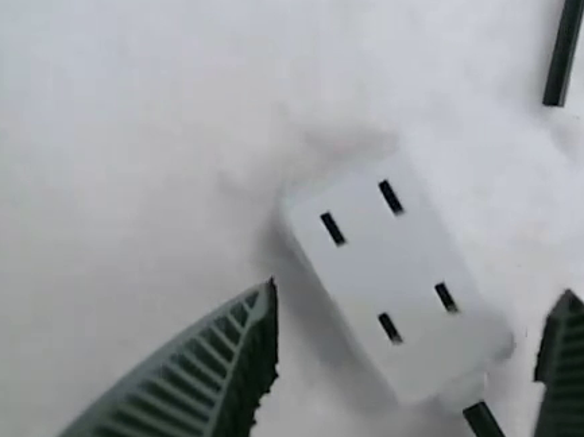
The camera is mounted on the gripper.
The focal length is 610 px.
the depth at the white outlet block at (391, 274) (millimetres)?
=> About 117 mm.
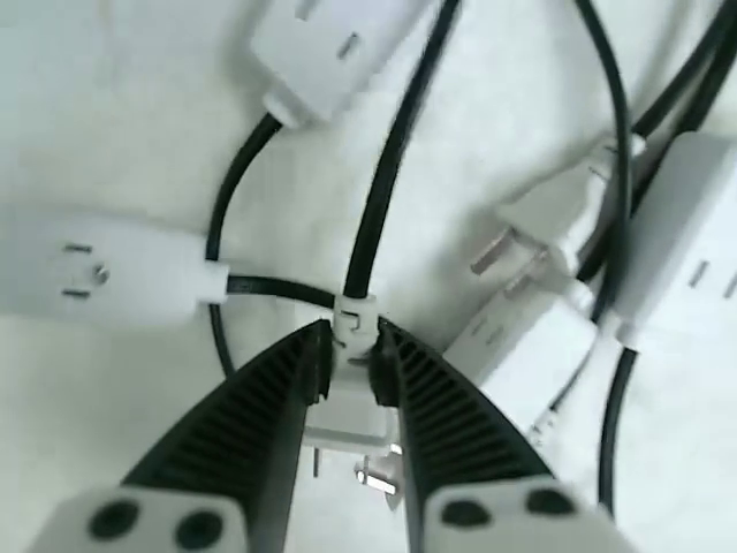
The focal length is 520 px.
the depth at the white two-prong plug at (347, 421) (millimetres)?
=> About 131 mm.
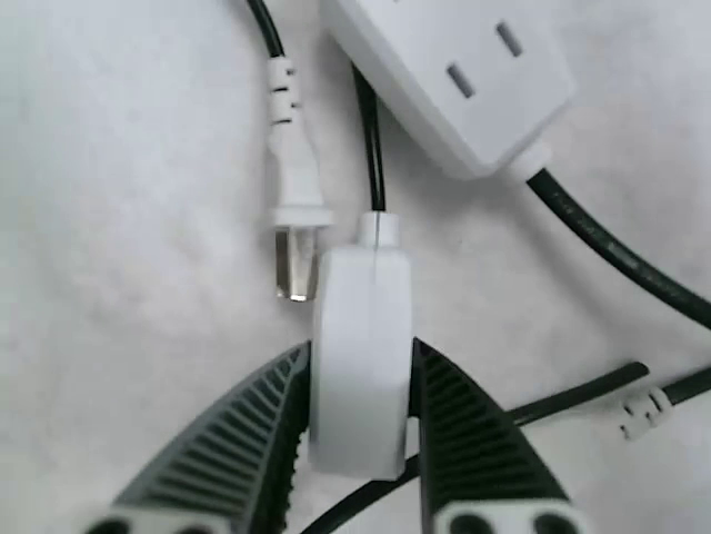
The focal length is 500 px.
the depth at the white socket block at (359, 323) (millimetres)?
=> About 100 mm.
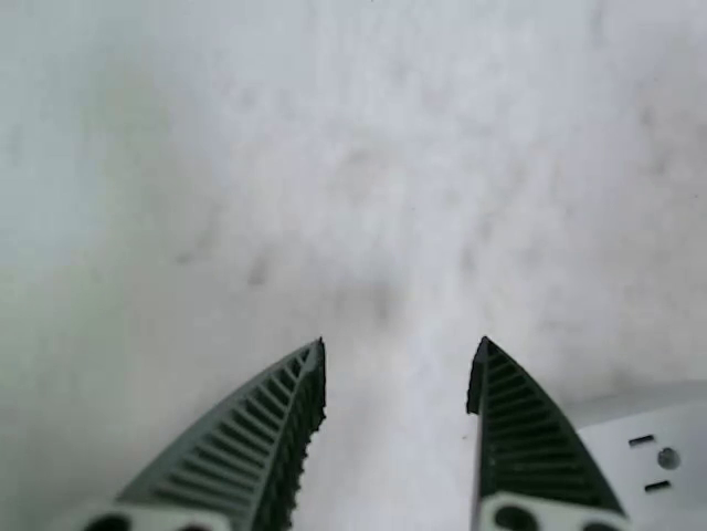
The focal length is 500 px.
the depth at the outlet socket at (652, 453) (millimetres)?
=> About 118 mm.
